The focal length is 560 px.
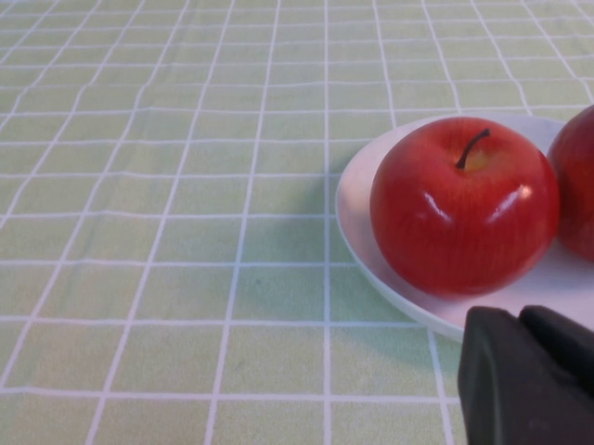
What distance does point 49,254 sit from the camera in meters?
0.314

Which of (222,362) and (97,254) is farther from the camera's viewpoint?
(97,254)

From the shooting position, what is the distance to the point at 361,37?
0.514 meters

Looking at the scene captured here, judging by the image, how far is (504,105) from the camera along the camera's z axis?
41.3 cm

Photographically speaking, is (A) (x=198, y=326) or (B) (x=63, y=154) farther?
(B) (x=63, y=154)

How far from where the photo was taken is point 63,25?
56.3cm

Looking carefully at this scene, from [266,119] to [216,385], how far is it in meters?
0.224

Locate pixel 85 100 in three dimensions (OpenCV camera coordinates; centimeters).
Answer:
(-16.3, -10.2, 44.4)

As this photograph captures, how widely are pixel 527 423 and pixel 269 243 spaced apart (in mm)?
246

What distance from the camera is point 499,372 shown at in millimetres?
84

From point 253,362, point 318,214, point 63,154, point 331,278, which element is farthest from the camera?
point 63,154

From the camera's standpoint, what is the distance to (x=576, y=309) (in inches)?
10.51

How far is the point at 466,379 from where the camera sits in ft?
0.363

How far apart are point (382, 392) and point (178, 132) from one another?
24.7 cm

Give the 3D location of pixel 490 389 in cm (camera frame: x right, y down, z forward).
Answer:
(3.0, 2.4, 8.6)

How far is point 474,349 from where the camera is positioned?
4.09 inches

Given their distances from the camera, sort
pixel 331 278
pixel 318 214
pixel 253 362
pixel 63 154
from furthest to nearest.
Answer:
pixel 63 154
pixel 318 214
pixel 331 278
pixel 253 362

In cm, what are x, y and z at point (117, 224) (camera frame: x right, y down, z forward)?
(-10.3, -0.3, 33.0)

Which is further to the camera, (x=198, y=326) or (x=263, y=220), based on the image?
(x=263, y=220)

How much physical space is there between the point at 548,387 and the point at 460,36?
48.3 centimetres

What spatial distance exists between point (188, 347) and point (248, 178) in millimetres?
132

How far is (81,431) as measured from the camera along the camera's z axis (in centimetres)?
23.3

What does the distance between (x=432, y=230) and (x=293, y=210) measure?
0.384 ft
